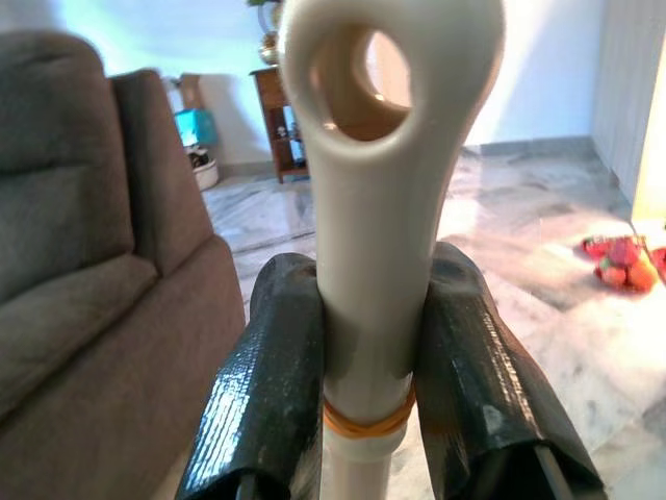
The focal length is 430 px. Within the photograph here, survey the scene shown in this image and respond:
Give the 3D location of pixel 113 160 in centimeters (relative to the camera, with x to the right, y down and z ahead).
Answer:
(-39.7, -15.5, 75.8)

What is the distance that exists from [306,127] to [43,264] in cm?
86.5

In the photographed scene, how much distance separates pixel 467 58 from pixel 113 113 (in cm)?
84.2

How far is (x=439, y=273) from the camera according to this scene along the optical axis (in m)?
0.080

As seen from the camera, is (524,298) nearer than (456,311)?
No

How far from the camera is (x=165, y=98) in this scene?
83.0cm

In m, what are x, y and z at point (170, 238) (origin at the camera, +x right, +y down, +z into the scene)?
(-0.326, -0.019, 0.832)

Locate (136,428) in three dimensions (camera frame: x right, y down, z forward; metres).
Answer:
(-0.355, 0.322, 0.753)

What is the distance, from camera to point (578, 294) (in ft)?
4.094

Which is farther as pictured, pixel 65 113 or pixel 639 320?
pixel 639 320

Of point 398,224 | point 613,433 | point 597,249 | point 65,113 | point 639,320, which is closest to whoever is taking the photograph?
point 398,224

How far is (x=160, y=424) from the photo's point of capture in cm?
79.9

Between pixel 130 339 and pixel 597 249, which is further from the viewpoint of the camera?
pixel 597 249

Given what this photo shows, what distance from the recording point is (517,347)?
0.209ft

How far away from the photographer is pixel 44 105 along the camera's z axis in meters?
0.722

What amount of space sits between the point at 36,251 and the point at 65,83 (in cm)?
29.6

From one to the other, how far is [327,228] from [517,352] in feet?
0.113

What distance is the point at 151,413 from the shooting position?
2.549 feet

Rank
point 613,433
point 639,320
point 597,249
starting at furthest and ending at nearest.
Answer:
point 597,249 > point 639,320 > point 613,433

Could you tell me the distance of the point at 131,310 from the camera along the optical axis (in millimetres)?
752

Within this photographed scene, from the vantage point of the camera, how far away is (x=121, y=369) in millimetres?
732

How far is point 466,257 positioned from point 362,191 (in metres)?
0.038

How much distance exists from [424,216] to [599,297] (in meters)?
1.381
